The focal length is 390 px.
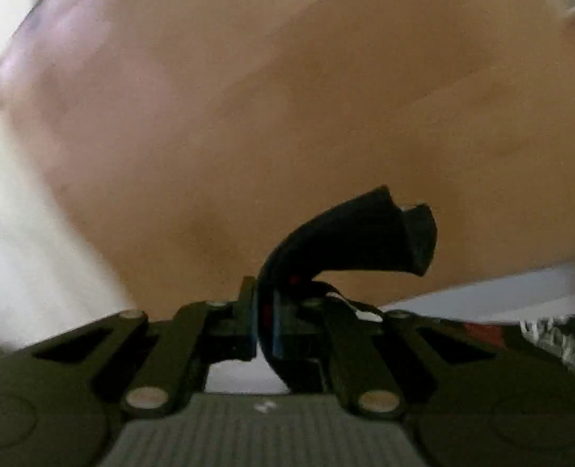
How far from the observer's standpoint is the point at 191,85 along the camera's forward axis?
1.243 ft

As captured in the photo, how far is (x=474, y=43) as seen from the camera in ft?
0.807

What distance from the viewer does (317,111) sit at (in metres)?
0.342

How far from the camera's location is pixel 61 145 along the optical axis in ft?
1.660

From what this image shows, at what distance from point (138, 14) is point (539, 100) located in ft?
1.327

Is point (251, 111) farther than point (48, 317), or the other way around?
point (48, 317)

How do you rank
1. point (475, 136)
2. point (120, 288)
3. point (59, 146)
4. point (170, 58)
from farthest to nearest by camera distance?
point (120, 288) > point (59, 146) > point (170, 58) > point (475, 136)

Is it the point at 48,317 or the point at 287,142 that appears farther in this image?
the point at 48,317

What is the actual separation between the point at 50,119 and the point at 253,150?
1.137ft

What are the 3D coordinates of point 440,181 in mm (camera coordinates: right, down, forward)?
(140, -45, 329)

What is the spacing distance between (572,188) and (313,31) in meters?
0.268

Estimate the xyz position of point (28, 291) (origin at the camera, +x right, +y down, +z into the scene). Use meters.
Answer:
(-0.562, 0.144, 0.701)

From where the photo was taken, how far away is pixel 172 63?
372 millimetres

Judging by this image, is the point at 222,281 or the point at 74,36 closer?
the point at 74,36

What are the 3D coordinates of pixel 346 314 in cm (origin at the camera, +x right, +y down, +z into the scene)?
(1.4, 2.0, 9.2)

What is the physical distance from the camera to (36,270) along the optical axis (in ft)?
2.383

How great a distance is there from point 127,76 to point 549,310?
501 mm

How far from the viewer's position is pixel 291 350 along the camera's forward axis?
9.1 cm

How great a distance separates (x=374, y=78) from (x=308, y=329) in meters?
0.269

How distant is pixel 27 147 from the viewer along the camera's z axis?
0.539m

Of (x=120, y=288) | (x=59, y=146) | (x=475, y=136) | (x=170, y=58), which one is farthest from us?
(x=120, y=288)

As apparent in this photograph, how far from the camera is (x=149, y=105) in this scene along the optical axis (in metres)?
0.414

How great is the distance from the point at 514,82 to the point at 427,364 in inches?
10.79
